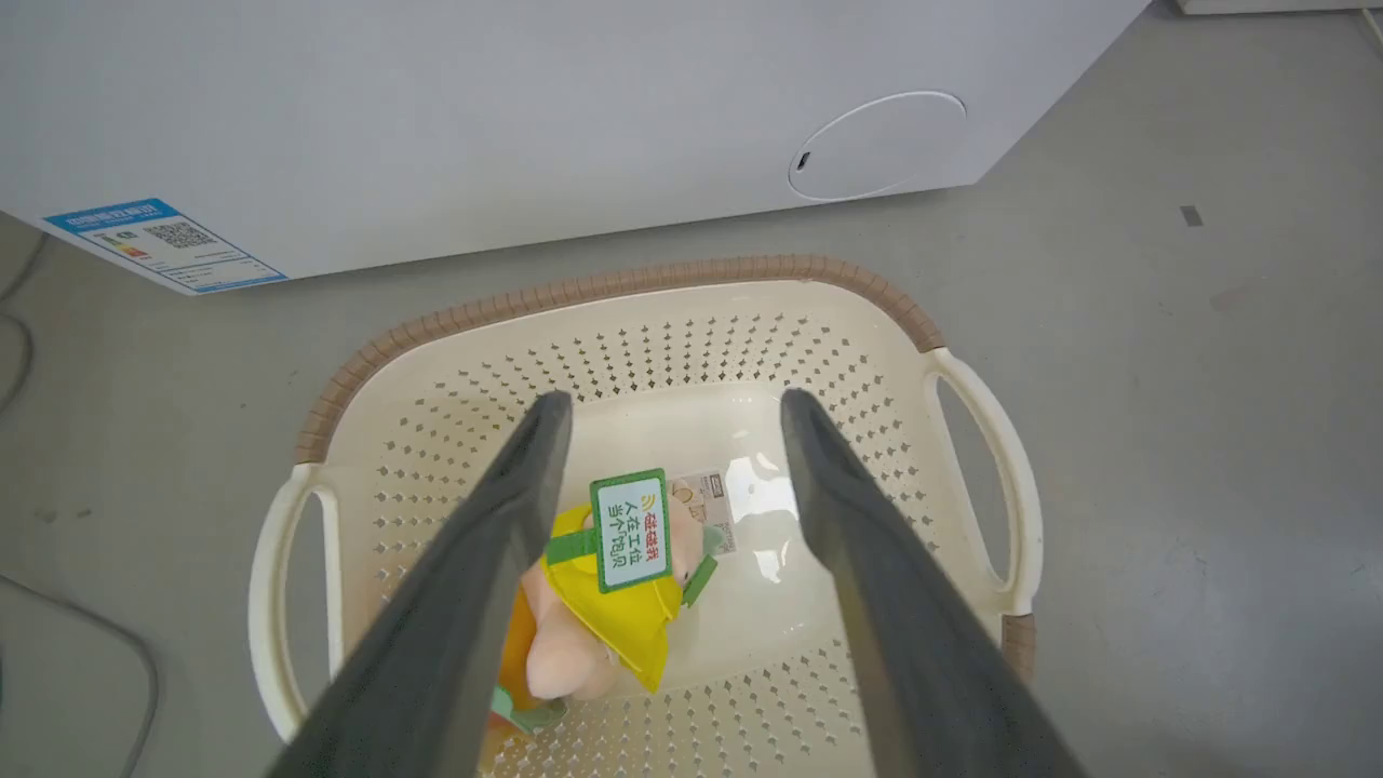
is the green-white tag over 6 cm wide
no
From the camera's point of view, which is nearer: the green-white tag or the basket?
the green-white tag
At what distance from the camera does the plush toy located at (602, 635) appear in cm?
about 25 cm
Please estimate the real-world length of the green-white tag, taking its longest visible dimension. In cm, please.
about 5 cm
